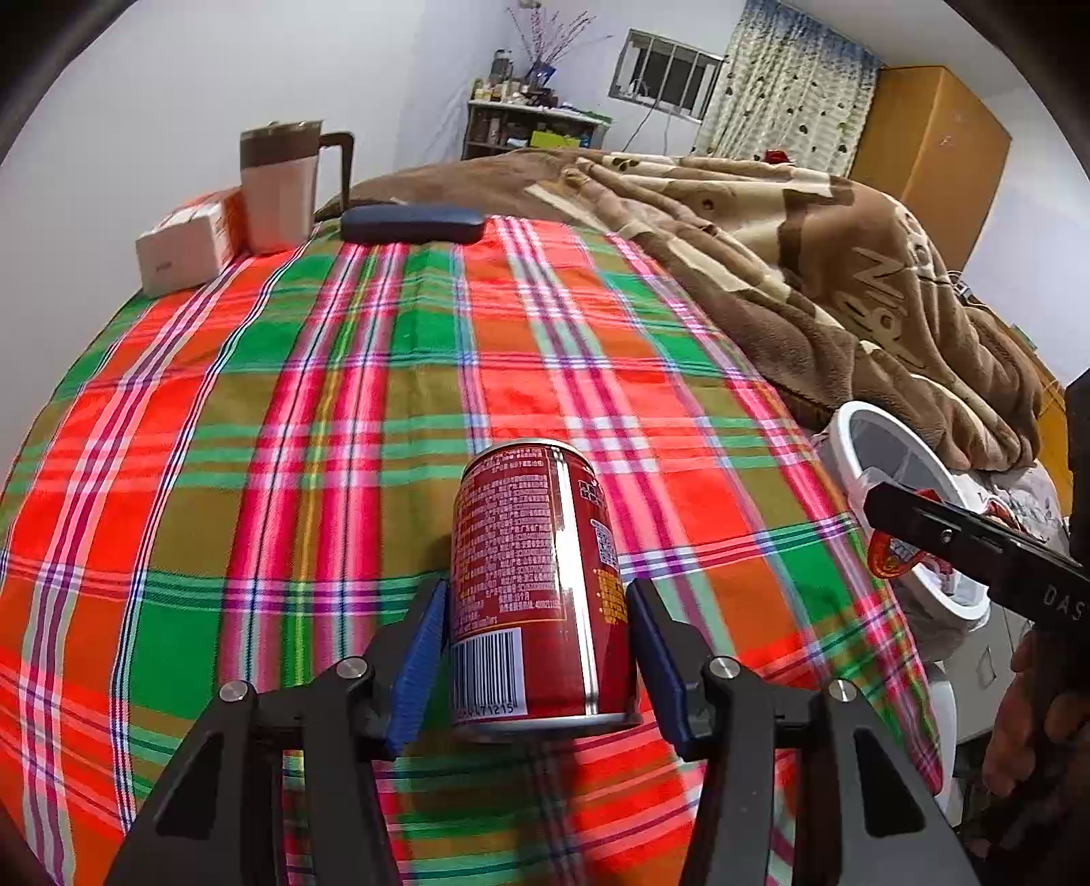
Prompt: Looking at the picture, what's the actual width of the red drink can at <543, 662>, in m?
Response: 0.05 m.

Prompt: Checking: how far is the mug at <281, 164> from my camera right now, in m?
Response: 0.25 m.

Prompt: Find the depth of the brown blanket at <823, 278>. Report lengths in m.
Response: 0.72 m.

